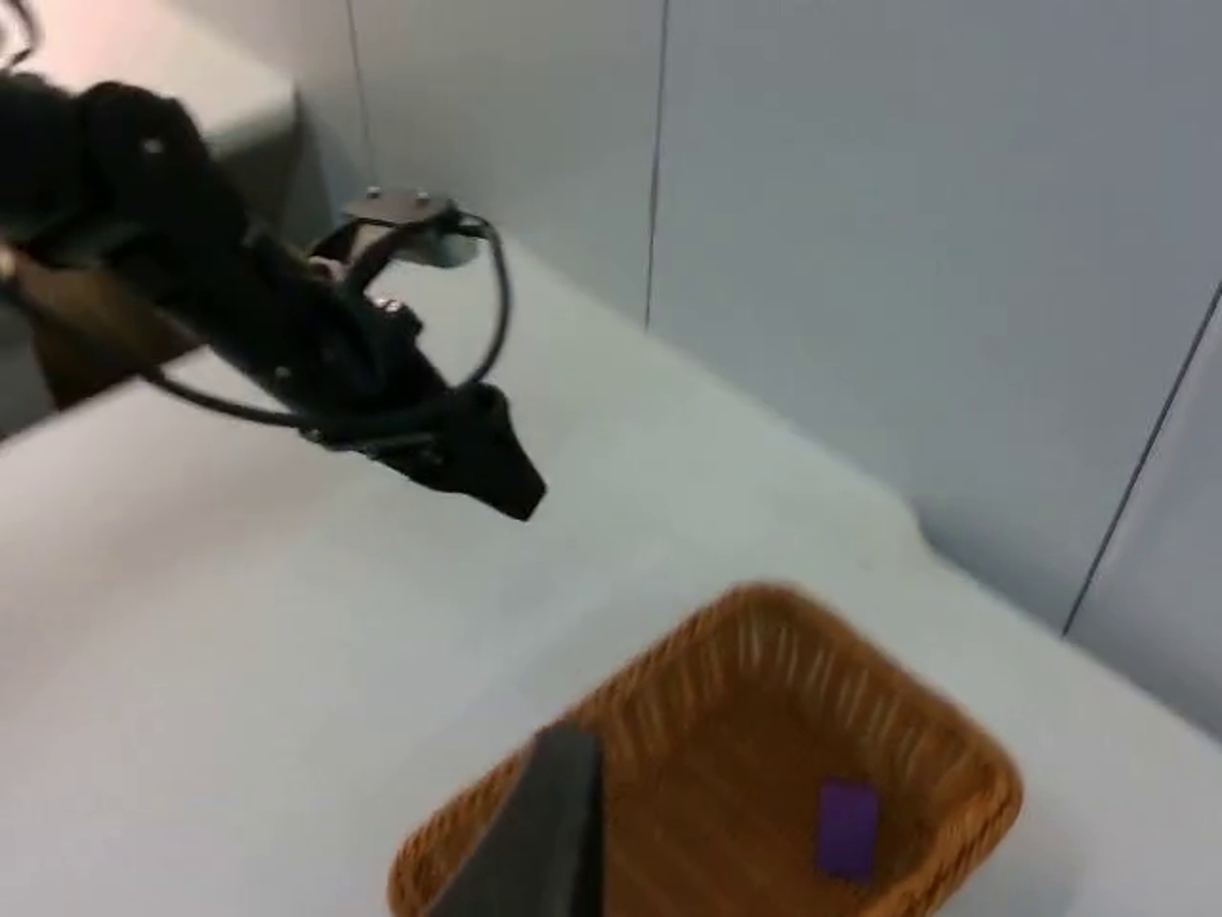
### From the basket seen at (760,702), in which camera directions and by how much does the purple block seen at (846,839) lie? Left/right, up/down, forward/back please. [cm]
Right by 3.3cm, down by 5.6cm, back by 9.5cm

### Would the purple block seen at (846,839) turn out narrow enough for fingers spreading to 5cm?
Yes

